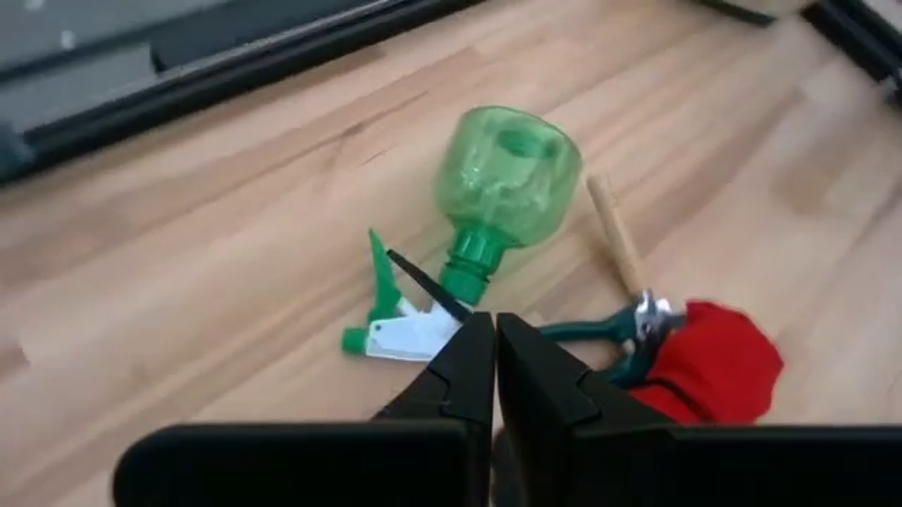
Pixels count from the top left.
**How wide does the hand have to open to take the green watering bottle at [509, 173]?
(A) 7.8 cm
(B) 11.9 cm**
A

**Longest side of the green watering bottle at [509, 173] — how long?
(A) 8.3 cm
(B) 17.0 cm
(C) 5.8 cm
(D) 11.9 cm**
D

**Guess how far the green watering bottle at [509, 173] is from the lens.
(A) 18.4 cm
(B) 37.9 cm
(C) 54.5 cm
(D) 26.4 cm**
D

